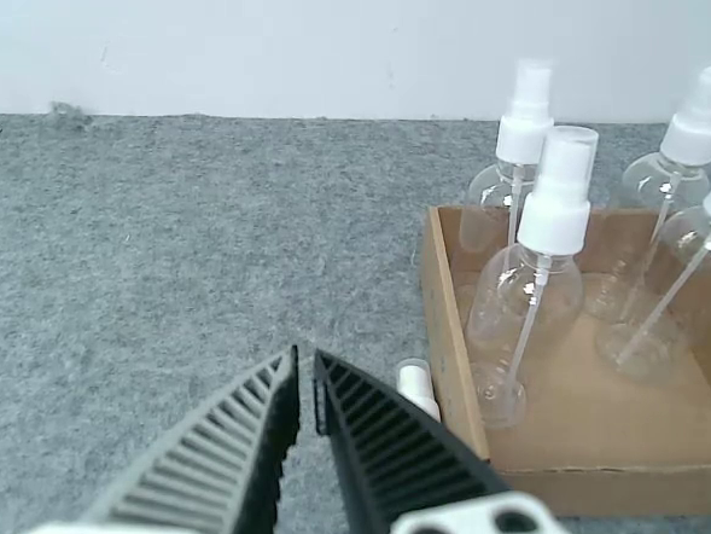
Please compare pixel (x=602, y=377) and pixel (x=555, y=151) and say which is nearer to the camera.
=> pixel (x=555, y=151)
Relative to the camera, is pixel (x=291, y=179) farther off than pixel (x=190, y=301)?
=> yes
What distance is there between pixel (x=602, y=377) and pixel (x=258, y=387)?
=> around 0.269 metres
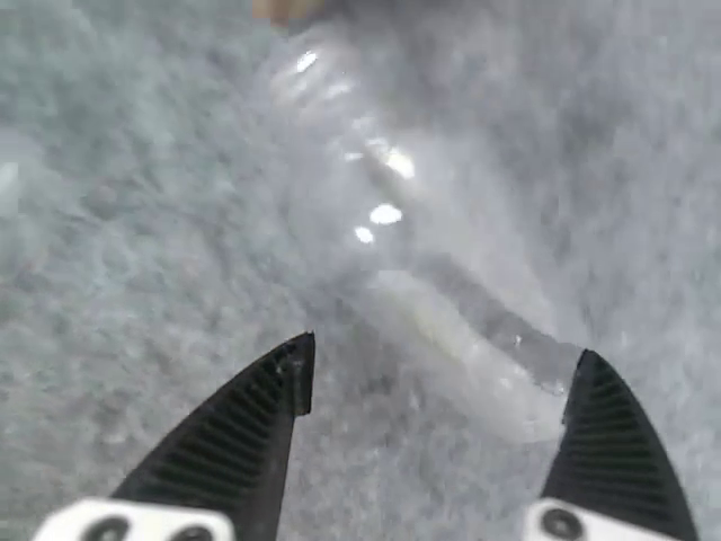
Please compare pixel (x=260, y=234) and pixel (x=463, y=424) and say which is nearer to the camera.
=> pixel (x=260, y=234)
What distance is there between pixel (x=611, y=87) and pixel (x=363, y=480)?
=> around 0.140 metres
